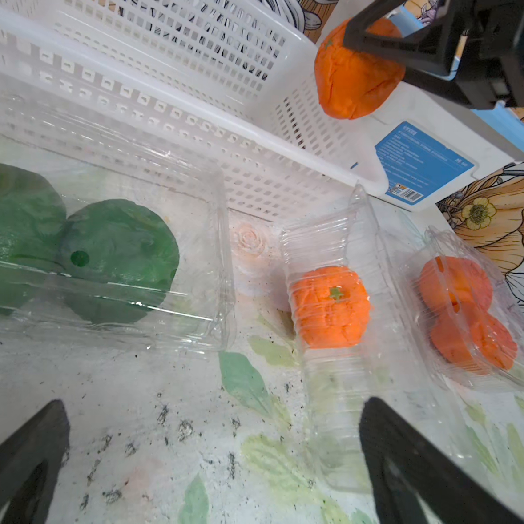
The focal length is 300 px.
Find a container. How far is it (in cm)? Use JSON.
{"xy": [74, 148], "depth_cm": 24.2}
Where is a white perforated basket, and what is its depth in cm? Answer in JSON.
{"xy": [187, 65], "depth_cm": 38.2}
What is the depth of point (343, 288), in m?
0.232
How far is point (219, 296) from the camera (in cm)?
24.1
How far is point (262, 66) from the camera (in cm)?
39.5
